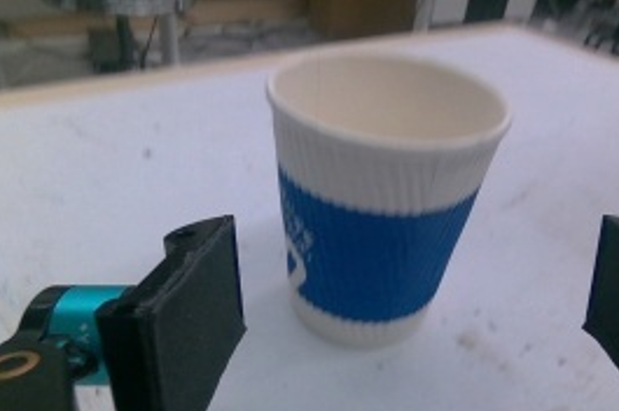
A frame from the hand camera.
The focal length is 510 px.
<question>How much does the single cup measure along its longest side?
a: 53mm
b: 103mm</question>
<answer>b</answer>
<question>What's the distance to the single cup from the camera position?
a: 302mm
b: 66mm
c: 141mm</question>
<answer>c</answer>
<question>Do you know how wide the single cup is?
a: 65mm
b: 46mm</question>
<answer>a</answer>
